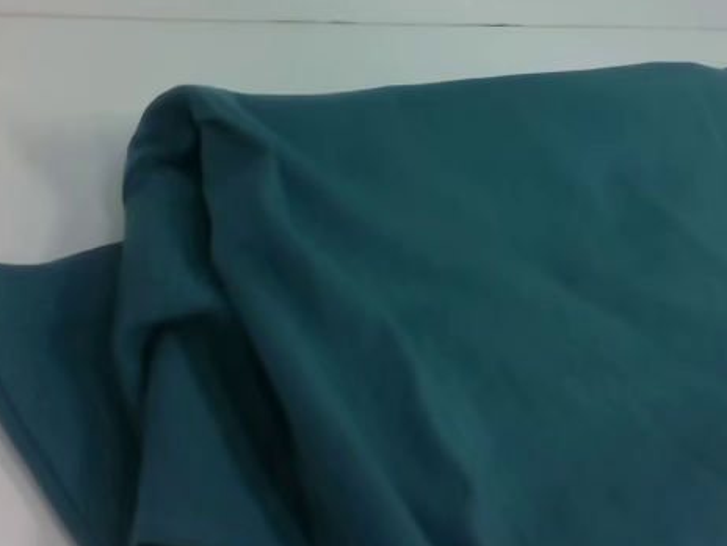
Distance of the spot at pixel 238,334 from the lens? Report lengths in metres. Close to 0.261 metres.
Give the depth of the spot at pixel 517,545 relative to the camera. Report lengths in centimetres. The camera is 26.4 centimetres from the spot at pixel 517,545.
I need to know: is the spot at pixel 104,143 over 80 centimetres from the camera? no
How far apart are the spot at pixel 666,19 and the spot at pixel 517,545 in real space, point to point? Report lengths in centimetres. Around 46.4 centimetres, point to point.
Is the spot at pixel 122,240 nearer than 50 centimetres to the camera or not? yes
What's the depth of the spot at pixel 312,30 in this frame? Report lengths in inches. Close to 16.9 inches.
